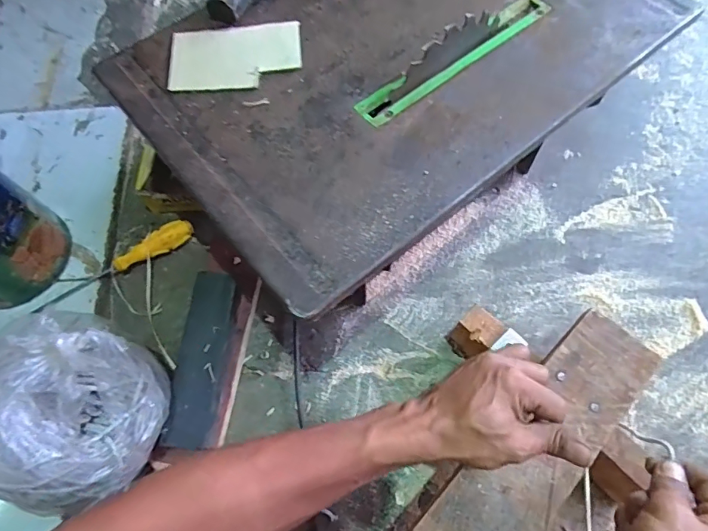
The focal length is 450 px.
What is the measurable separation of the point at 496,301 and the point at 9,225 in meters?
0.577

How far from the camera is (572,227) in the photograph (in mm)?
614

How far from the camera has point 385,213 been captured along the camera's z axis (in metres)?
0.350

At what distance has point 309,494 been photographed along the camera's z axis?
31.5 centimetres

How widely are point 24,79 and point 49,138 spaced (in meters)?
0.261

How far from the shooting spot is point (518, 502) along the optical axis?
38.4 cm

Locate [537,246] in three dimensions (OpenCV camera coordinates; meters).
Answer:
(0.245, -0.026, 0.602)

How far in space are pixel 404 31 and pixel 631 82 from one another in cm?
49.3

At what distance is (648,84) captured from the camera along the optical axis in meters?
0.717

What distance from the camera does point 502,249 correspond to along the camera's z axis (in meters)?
0.600

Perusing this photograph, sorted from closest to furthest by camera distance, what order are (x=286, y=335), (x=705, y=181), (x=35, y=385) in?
(x=35, y=385)
(x=286, y=335)
(x=705, y=181)

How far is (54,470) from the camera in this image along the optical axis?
0.378 m

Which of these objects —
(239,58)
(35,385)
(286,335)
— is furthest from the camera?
(286,335)

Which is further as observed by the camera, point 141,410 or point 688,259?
point 688,259

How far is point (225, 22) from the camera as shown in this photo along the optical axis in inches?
17.42

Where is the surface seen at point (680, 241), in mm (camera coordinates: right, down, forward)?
(435, -32, 600)

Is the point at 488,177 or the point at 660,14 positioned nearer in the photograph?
the point at 488,177

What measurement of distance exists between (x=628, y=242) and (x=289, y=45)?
0.495 m

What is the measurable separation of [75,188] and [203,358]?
0.362 meters

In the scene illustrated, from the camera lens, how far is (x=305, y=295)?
321 mm

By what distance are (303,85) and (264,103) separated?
41 millimetres

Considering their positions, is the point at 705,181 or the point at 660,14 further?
the point at 705,181

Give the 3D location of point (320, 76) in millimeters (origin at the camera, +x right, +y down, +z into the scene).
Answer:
(-31, -175, 417)
